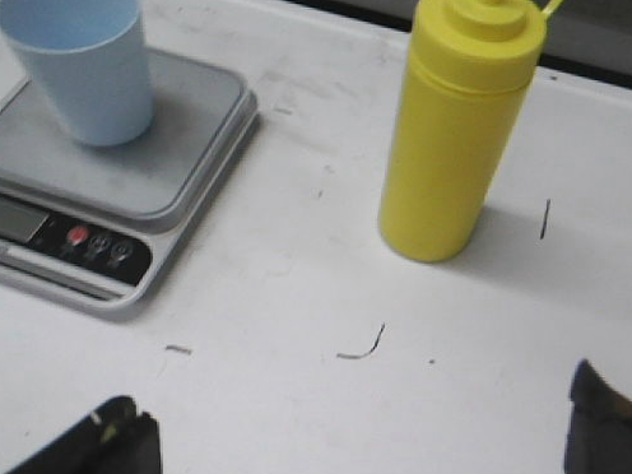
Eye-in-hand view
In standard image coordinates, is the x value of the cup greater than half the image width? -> no
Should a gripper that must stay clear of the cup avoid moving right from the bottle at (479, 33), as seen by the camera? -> no
